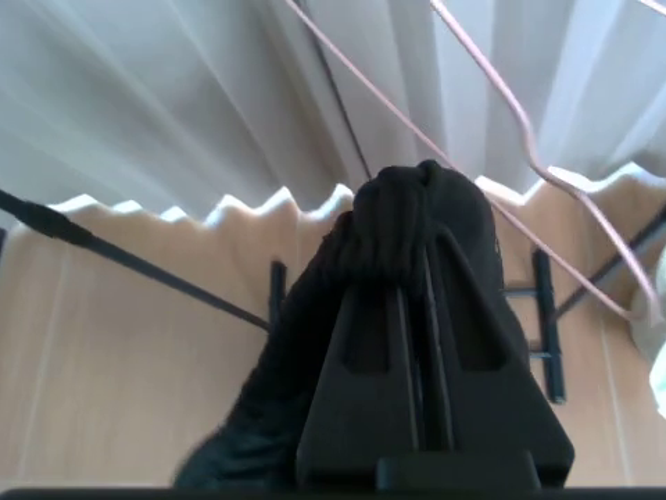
1. What is the distance between the camera and point 174,432, in centimeters?
132
2. Let me know the depth of point 153,340. Give it in centimeters.
144
3. Tell which is farther away: point 100,128 or point 186,25.
point 100,128
4. So is point 545,172 further from the camera than 49 centimeters, would you say?
yes
5. How far does the camera sit from point 228,371, in centimeters?
134
